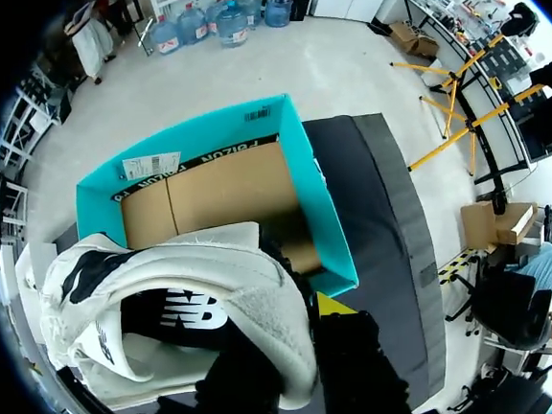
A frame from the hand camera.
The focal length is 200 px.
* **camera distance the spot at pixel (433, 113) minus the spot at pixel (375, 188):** 1.0 m
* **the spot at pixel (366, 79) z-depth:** 1.4 m
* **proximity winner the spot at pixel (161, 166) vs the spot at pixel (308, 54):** the spot at pixel (161, 166)
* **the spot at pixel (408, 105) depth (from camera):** 1.4 m
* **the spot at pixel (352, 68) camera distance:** 1.4 m
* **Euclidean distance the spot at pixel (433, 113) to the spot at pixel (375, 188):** 1.9 m
